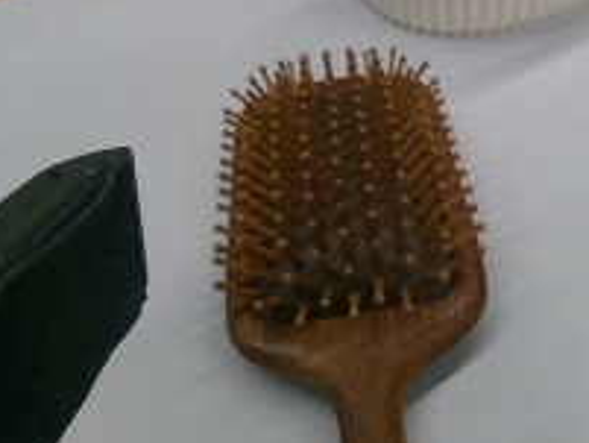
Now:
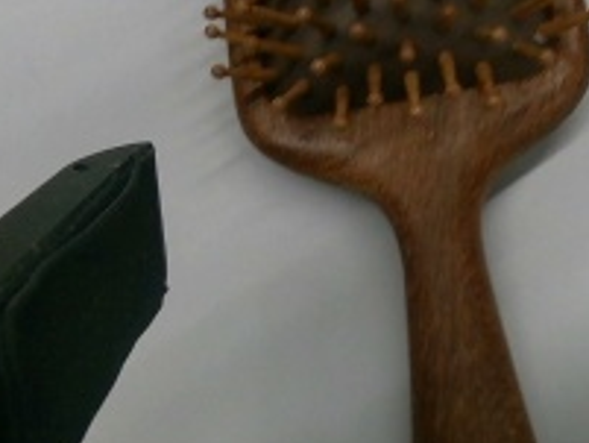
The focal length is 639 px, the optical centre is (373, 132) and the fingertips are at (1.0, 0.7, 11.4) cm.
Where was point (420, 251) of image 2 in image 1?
[354, 425]
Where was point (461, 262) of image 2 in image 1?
[384, 433]
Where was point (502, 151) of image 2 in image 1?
[419, 351]
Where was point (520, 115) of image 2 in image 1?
[432, 327]
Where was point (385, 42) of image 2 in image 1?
[336, 270]
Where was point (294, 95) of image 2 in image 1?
[270, 303]
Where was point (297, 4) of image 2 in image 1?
[278, 241]
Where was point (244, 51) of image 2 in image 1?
[238, 279]
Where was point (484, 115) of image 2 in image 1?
[405, 324]
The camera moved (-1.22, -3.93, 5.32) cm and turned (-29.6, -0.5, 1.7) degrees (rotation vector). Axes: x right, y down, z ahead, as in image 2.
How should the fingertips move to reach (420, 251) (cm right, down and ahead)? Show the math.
In image 1: (354, 425)
Lens distortion: small
Corrected for the turn = (354, 425) rotated by (29.6, 0.5, -1.7) degrees = (364, 77)
Parallax in y = 77 - 251 = -174 px
Pixels from centre = 77 - 132 = -55 px
Depth = (focal length * move down - pixels from centre * move ahead) / parallax = (639 * (-3.93) - (-55) * 5.32) / (-174) = (-2511.27 - (-292.6)) / (-174) = -2218.67 / (-174) = 12.8 cm
Right of the camera = (x - centre x) * depth / focal length = (420 - 373) * 12.8 / 639 = 0.9 cm
Down from the camera = (y - centre y) * depth / focal length = (251 - 132) * 12.8 / 639 = 2.4 cm
Offset = (right, down, depth) - fingertips = (0.9, 2.4, 12.8) - (1.0, 0.7, 11.4) = (-0.1, 1.7, 1.4) cm
Would closing now pinch that exact spot? no
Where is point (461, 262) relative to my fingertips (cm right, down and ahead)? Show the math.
In image 1: (384, 433)
Lens distortion: small
Corrected for the turn = (384, 433) rotated by (29.6, 0.5, -1.7) degrees = (392, 83)
Parallax in y = 83 - 262 = -179 px
Pixels from centre = 83 - 132 = -49 px
Depth = (focal length * move down - pixels from centre * move ahead) / parallax = (639 * (-3.93) - (-49) * 5.32) / (-179) = (-2511.27 - (-260.68)) / (-179) = -2250.59 / (-179) = 12.6 cm
Right of the camera = (x - centre x) * depth / focal length = (461 - 373) * 12.6 / 639 = 1.7 cm
Down from the camera = (y - centre y) * depth / focal length = (262 - 132) * 12.6 / 639 = 2.6 cm
Offset = (right, down, depth) - fingertips = (1.7, 2.6, 12.6) - (1.0, 0.7, 11.4) = (0.7, 1.9, 1.2) cm
Would closing now pinch that exact spot? no
